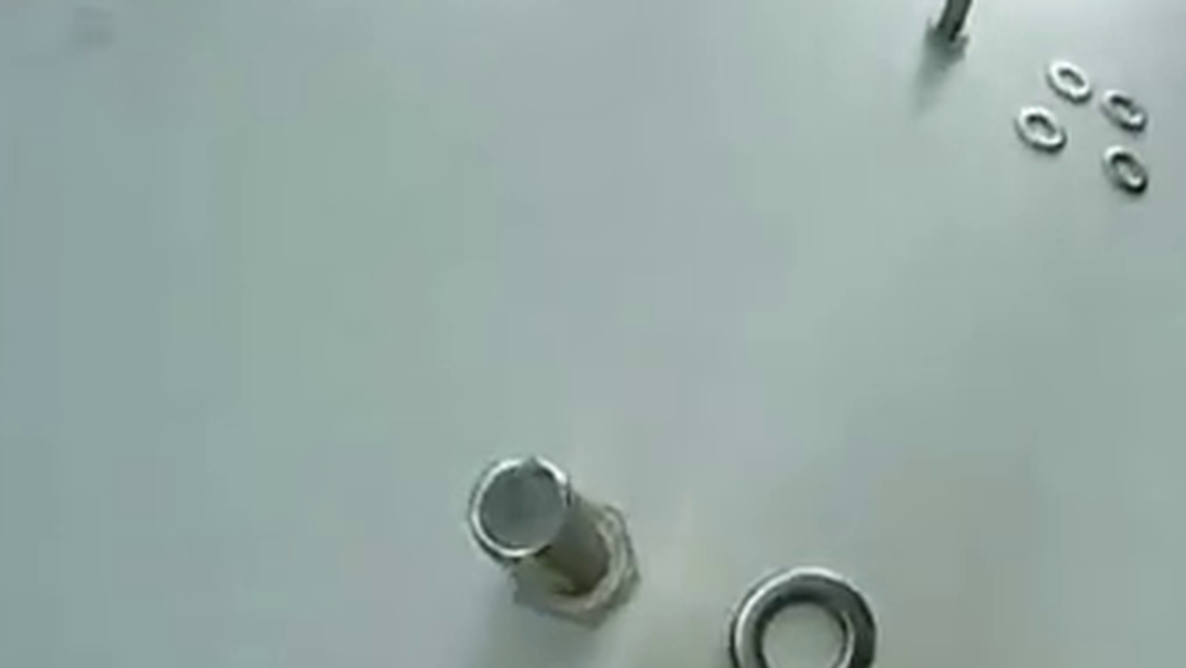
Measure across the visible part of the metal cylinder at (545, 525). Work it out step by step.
Actual size ≈ 1.8 cm
Edge pixels: (505, 566), (577, 495)
Size in the image = √((577 - 505)² + (566 - 495)²) = 101 px
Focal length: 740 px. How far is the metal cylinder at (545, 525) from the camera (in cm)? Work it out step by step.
Depth = focal length · actual size / size in the image = 740 · 1.8 / 101 = 13.2 cm
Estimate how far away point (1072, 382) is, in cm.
18.9
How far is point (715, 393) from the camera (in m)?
0.198
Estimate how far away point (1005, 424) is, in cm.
18.7
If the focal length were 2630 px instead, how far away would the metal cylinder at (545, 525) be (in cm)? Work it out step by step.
Depth = focal length · actual size / size in the image = 2630 · 1.8 / 101 = 46.9 cm
